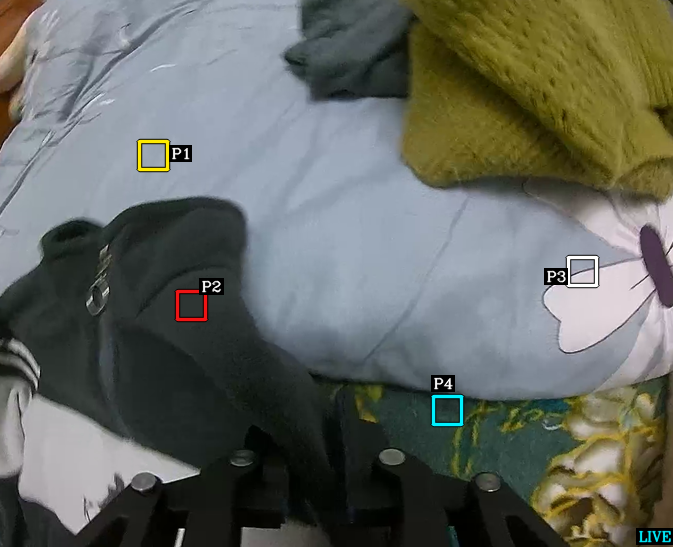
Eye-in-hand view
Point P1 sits 21.3 cm from the camera.
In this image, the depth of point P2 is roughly 10.9 cm.
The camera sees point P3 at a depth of 12.0 cm.
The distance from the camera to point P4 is 15.1 cm.
